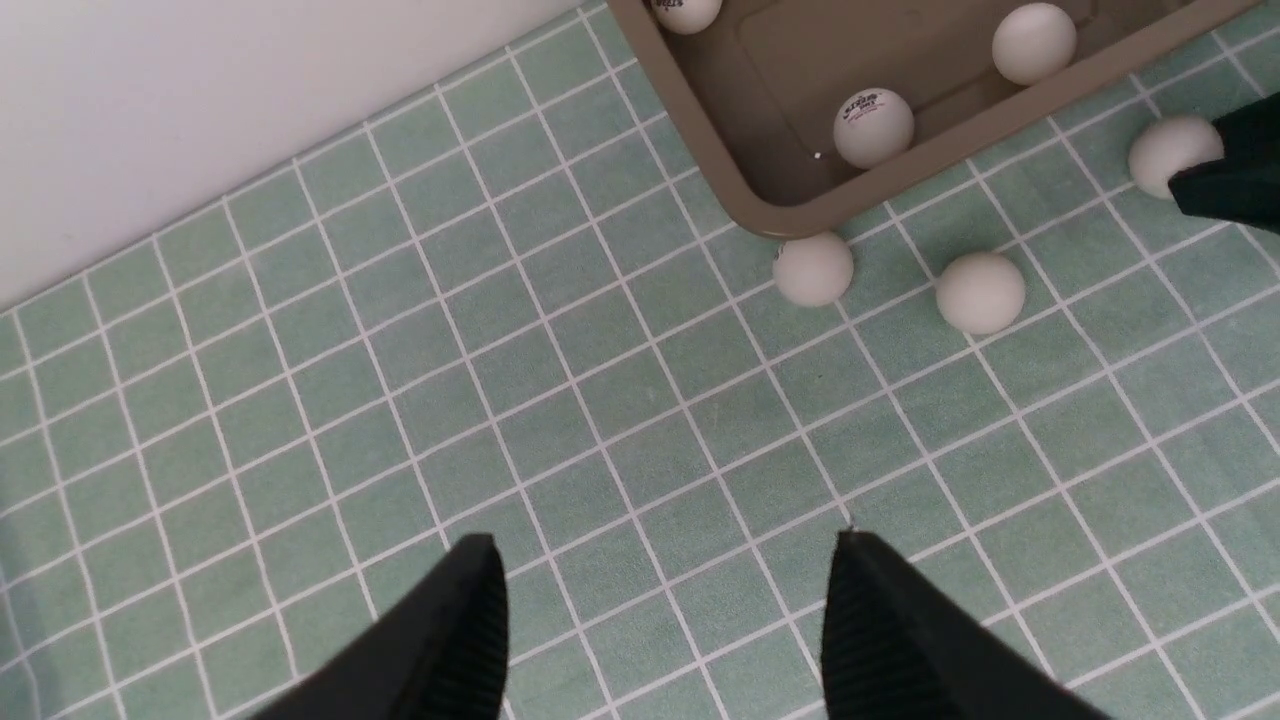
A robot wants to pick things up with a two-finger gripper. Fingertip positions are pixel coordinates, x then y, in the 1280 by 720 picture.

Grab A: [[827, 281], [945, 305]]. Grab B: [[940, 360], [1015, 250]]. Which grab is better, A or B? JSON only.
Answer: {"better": "B", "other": "finger_hits_object"}

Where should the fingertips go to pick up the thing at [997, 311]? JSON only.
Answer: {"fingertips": [[918, 274], [1032, 334]]}

